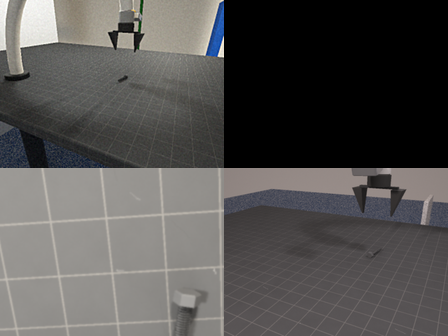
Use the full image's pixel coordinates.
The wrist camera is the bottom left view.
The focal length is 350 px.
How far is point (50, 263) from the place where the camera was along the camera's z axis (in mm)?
244

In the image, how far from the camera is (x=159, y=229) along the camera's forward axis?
0.23 meters

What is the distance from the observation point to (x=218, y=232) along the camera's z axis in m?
0.22

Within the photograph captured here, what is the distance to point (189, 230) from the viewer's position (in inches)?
8.84

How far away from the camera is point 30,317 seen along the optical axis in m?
0.25

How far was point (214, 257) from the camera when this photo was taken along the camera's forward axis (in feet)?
0.74

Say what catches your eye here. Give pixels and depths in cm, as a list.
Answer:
- bolt [181, 327]: 22.5 cm

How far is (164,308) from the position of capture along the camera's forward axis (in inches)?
9.32

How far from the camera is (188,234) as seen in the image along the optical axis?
0.23m

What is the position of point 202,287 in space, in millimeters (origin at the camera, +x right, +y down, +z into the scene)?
(61, 23, 230)
